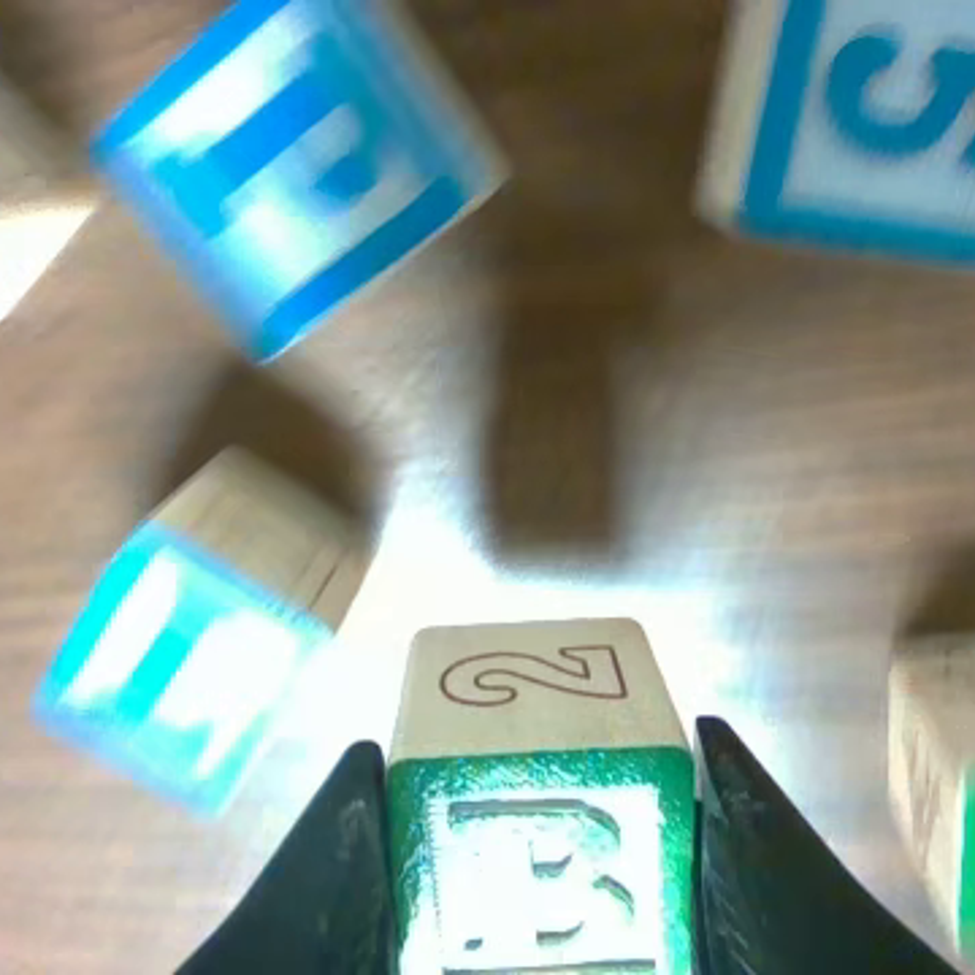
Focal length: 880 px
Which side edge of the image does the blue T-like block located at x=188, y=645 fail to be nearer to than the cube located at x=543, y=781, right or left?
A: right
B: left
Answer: A
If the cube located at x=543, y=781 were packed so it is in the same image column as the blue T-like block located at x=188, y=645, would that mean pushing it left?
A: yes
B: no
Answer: A
